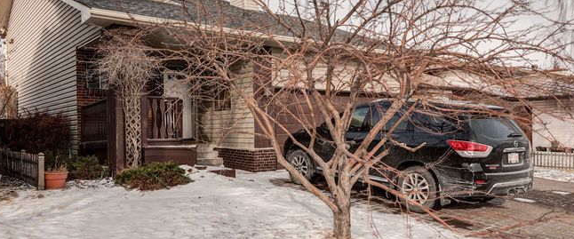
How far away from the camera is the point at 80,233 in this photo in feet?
16.3

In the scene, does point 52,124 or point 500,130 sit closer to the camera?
point 500,130

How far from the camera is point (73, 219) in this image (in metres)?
5.71

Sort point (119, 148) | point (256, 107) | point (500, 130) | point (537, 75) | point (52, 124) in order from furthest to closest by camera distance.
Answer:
point (52, 124) > point (119, 148) > point (500, 130) > point (256, 107) > point (537, 75)

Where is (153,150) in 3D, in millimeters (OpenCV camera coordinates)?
(-2886, 673, 9571)

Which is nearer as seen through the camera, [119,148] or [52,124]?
[119,148]

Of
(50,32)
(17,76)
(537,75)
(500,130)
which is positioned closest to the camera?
(537,75)

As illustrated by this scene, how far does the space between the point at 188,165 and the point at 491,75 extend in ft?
23.6

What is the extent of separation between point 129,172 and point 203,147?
9.92 ft

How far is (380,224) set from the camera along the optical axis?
5.80 m

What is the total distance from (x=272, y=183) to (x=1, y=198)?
480 centimetres

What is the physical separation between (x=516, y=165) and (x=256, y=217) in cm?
390

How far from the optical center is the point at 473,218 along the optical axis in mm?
6422

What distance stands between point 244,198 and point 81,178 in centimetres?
413

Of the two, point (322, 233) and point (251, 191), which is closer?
point (322, 233)

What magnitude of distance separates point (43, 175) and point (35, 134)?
3311 millimetres

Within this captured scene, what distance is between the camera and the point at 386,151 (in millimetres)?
4646

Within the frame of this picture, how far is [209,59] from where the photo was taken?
459 cm

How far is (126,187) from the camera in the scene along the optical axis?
807cm

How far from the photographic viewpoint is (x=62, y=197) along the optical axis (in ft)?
23.9

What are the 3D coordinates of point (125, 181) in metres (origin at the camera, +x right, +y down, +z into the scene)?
(-2.99, 1.16, 8.22)

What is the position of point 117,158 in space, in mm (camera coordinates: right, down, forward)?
(-3513, 813, 9202)

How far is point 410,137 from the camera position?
6.94 metres
